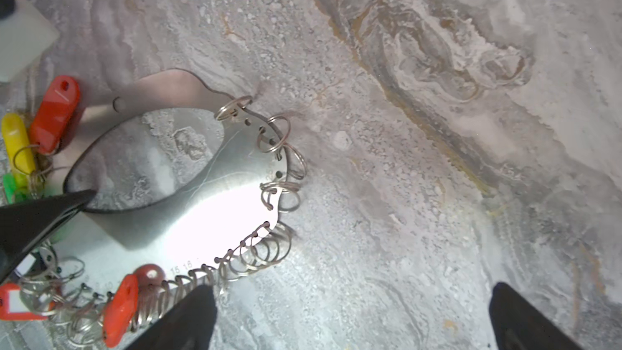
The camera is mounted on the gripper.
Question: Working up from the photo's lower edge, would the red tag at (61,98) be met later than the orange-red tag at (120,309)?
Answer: Yes

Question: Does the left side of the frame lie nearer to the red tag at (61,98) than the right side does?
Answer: Yes

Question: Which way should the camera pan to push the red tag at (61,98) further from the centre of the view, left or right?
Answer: Right

